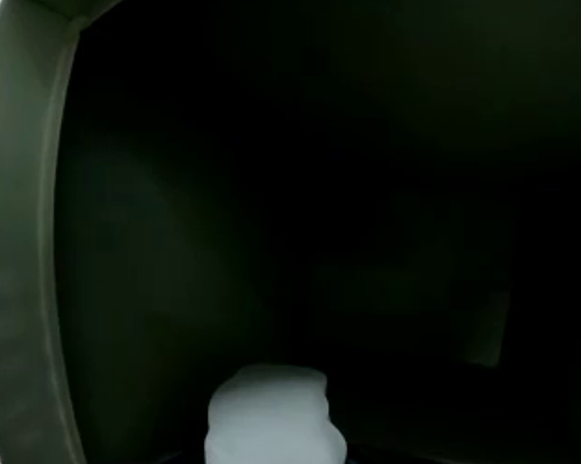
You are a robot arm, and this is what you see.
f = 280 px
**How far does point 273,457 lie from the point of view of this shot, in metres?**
About 0.062 metres from the camera.

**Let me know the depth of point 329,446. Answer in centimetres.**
Somewhere near 6.8 centimetres.

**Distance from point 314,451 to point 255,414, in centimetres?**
Looks like 2.2 centimetres.

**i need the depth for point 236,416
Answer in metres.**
0.075 metres, roughly.

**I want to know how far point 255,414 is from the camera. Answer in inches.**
The camera is 3.0 inches from point 255,414.

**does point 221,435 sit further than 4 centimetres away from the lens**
Yes

